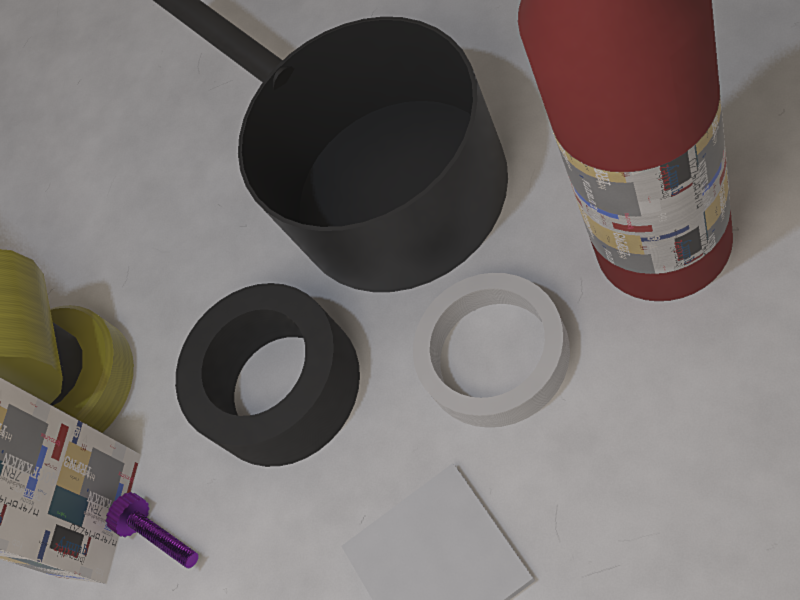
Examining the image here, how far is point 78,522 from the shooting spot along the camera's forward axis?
65.8 centimetres

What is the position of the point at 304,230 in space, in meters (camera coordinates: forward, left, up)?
(0.643, 0.061, 0.044)

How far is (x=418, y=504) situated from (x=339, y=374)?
0.10 m

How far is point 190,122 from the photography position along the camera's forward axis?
850 mm

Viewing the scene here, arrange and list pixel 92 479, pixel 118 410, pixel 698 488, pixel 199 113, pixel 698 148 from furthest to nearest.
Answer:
pixel 199 113
pixel 118 410
pixel 92 479
pixel 698 488
pixel 698 148

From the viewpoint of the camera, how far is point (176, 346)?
2.470 ft

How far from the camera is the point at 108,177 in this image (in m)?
0.85

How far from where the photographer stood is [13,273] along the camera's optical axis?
679 mm

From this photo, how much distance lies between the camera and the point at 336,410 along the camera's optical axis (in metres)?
0.66

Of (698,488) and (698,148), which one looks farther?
(698,488)

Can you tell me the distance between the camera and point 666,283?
0.62 m

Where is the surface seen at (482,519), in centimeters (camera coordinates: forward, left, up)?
(61.1, -5.0, -13.4)

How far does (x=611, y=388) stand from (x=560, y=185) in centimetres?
15.7

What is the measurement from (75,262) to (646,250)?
1.557 feet

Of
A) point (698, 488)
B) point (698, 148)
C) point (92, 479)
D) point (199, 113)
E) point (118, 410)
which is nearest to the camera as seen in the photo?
point (698, 148)

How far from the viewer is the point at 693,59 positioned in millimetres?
454

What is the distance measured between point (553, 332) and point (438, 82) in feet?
0.73

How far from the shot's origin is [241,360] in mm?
720

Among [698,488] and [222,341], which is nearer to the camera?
[698,488]

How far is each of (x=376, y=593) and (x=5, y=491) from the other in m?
0.23

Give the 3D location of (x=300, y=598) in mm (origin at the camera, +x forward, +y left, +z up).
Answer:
(635, 63, -189)

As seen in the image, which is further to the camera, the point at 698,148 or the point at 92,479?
the point at 92,479

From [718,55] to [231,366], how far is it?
40.8cm
